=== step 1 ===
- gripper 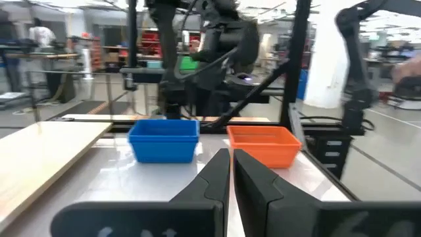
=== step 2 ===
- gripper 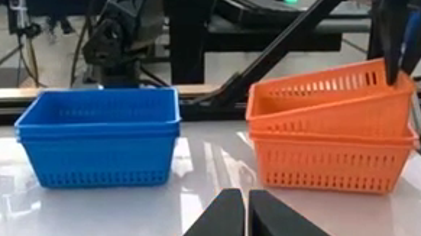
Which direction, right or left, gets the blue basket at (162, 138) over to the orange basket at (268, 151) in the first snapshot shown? right
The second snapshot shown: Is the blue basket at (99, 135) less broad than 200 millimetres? yes
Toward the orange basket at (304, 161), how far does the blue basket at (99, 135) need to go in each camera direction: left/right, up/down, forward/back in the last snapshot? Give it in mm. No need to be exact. right by 190 / down by 25 / forward by 23
